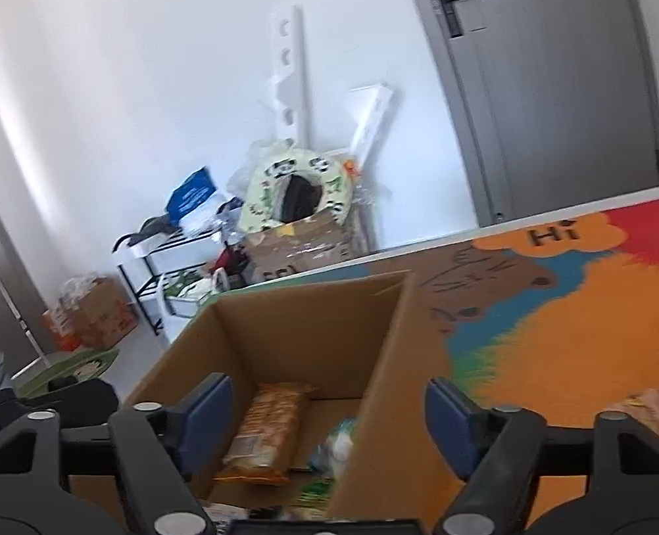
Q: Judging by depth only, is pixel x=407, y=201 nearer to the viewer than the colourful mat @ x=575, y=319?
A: Nope
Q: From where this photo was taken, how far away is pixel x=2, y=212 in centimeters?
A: The camera is 232.0 cm from pixel x=2, y=212.
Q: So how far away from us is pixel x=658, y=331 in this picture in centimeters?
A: 30.1 cm from the camera.
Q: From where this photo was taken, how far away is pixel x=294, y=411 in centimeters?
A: 32.5 cm.
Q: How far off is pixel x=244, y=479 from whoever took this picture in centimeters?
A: Maybe 28.4 cm.
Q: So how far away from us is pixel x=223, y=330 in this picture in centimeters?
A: Looks like 35.5 cm.
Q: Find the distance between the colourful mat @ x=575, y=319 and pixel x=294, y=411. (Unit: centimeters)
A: 22.7 cm or so.
